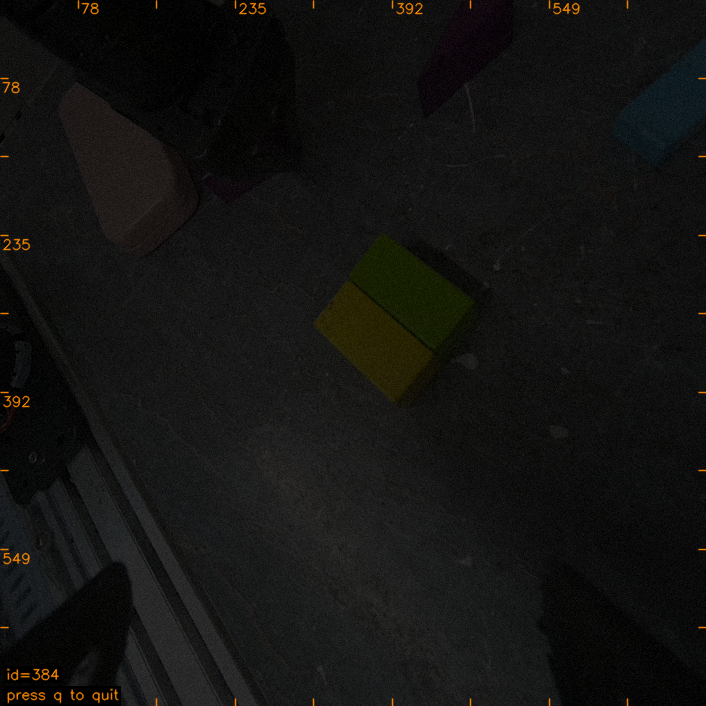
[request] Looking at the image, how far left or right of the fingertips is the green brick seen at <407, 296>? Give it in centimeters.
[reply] 2.9 right
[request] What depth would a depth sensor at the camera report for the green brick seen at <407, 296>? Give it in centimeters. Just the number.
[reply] 20.3
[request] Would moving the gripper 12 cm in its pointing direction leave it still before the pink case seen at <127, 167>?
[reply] Yes.
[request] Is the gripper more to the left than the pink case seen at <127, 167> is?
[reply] No.
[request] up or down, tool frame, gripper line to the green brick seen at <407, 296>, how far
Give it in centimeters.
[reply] 1.7 up
